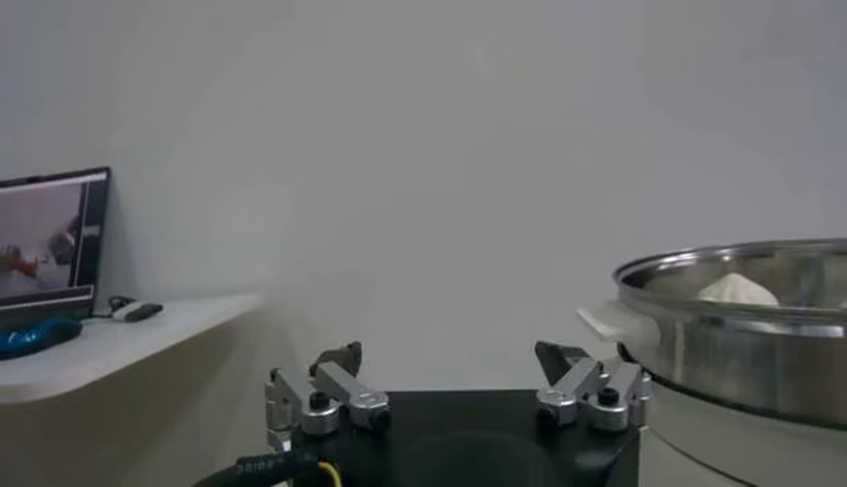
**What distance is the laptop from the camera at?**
approximately 68.6 cm

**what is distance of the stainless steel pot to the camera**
approximately 26.6 cm

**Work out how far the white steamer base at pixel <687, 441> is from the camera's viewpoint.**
approximately 33.1 cm

